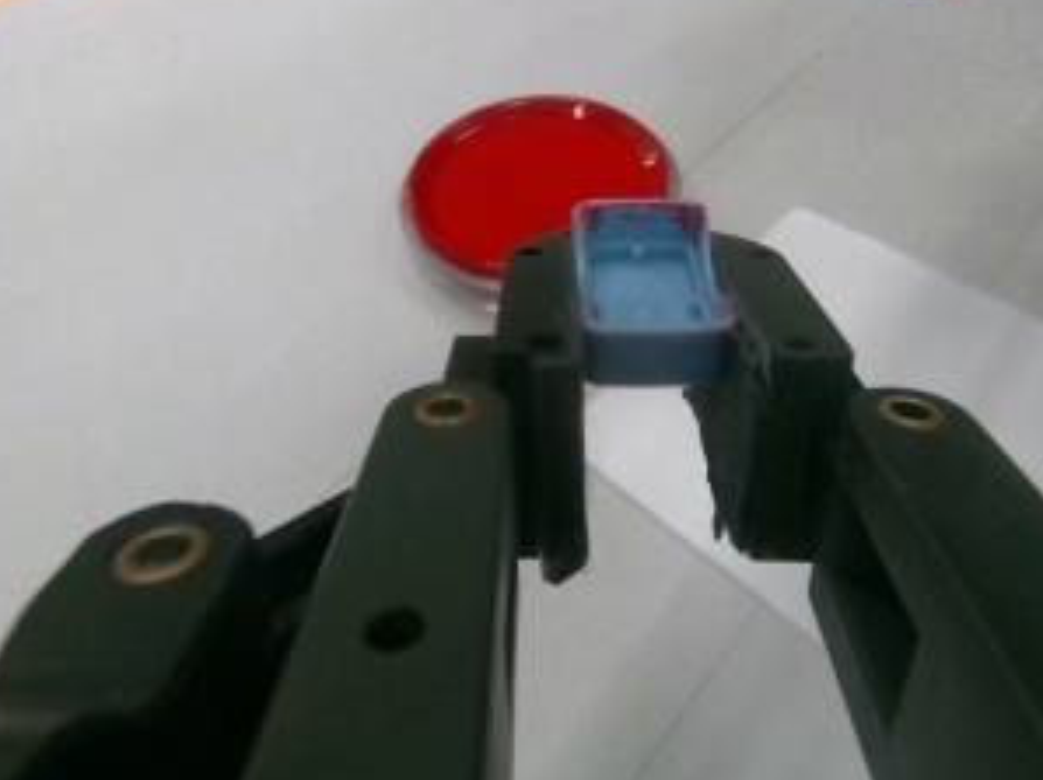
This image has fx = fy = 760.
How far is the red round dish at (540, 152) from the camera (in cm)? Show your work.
Physical size ~ 7.3 cm
Edge pixels: (418, 225), (637, 123)
Apparent size = sqrt((637 - 418)**2 + (225 - 123)**2) = 242 px
Depth = focal length * physical size / apparent size = 760 * 7.3 / 242 = 22.9 cm
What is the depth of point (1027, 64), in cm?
26.3
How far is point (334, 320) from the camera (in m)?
0.211
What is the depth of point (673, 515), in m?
0.171
